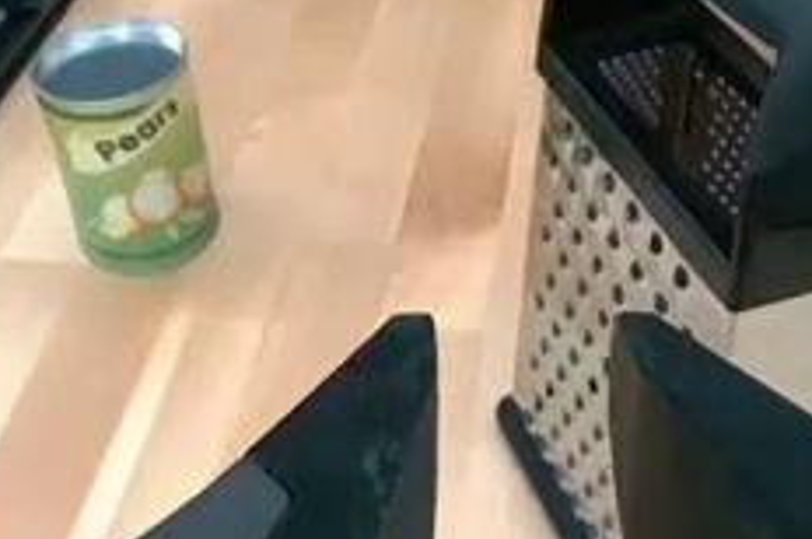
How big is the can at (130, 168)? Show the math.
Real span ≈ 11.2 cm
Endpoints: (101, 27), (152, 270)
Span in pixels = √((152 − 101)² + (270 − 27)²) = 248 px
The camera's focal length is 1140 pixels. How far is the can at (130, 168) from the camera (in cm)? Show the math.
Distance = focal length × real span ÷ span in pixels = 1140 × 11.2 ÷ 248 = 51.5 cm
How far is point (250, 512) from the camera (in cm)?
6.6
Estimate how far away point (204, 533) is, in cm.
6.4
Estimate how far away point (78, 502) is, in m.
0.43
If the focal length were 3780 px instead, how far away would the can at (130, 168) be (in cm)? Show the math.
Distance = focal length × real span ÷ span in pixels = 3780 × 11.2 ÷ 248 = 170.7 cm
